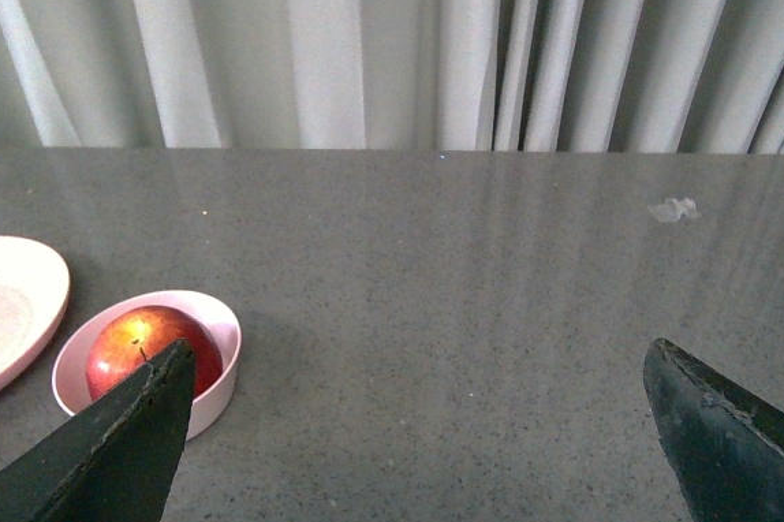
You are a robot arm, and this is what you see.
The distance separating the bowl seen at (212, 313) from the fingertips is 0.343 meters.
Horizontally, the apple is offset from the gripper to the left.
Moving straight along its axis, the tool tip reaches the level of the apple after 0.173 meters.
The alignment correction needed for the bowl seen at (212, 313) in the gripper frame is 0.133 meters to the left and 0.192 meters down.
